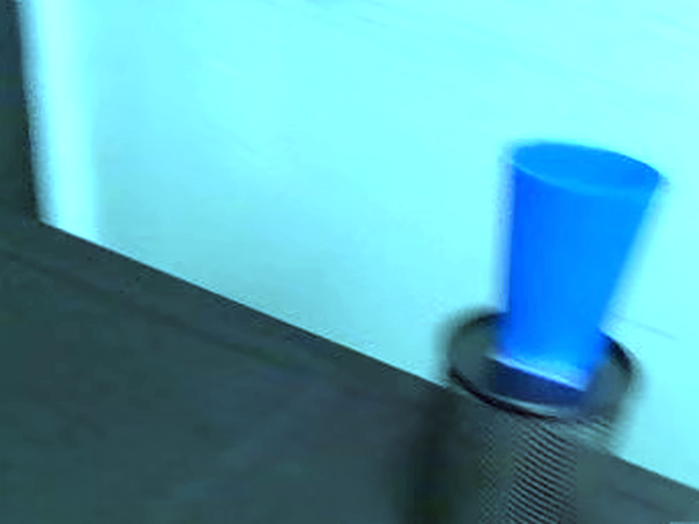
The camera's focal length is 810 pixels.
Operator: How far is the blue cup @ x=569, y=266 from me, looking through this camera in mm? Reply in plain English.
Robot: The distance between the lens and the blue cup @ x=569, y=266 is 294mm.
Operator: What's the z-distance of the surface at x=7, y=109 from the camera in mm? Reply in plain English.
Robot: Along the camera's viewing axis, the surface at x=7, y=109 is 915mm out.
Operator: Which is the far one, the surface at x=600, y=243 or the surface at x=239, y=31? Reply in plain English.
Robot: Depth comparison of the surface at x=600, y=243 and the surface at x=239, y=31: the farther is the surface at x=239, y=31.
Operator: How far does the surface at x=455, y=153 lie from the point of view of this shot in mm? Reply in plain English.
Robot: The surface at x=455, y=153 appears at a camera distance of 725mm.
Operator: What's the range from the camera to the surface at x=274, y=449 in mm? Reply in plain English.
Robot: In this image, the depth of the surface at x=274, y=449 is roughly 410mm.
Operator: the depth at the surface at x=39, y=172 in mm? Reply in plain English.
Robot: The surface at x=39, y=172 lies at roughly 982mm from the camera.
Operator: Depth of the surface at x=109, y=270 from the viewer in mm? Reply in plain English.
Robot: From the viewpoint of this photo, the surface at x=109, y=270 is 574mm away.
